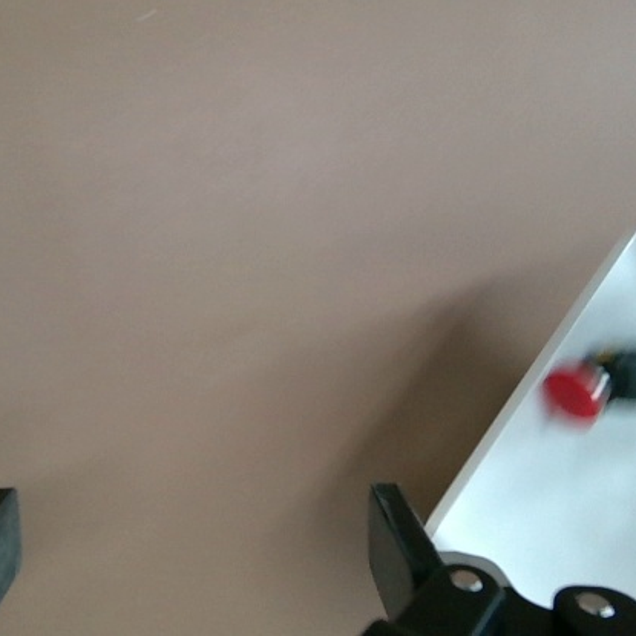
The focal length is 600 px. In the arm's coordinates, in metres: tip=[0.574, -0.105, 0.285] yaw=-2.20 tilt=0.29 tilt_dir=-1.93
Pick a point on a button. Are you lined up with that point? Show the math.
Button: at (599, 383)
Spot straight below the gripper: (114, 355)
Gap right in the picture ≈ 0.308 m
Gap up in the picture ≈ -0.019 m
Picture right, in the arm's axes = (cos(yaw), sin(yaw)) = (cos(-2.20), sin(-2.20)) = (-0.589, -0.808)
Picture up, in the arm's axes = (-sin(yaw), cos(yaw)) = (0.808, -0.589)
Move = gap right × picture right + gap up × picture up = 0.308 × (-0.589, -0.808) + (-0.019) × (0.808, -0.589) = (-0.197, -0.238) m
Target = tip + move = (0.574, -0.105) + (-0.197, -0.238) = (0.377, -0.343) m
Length of the move = √((-0.197)² + (-0.238)²) = 0.309 m
Lined up (within 0.02 m)? 0.309 ≥ 0.02, so no
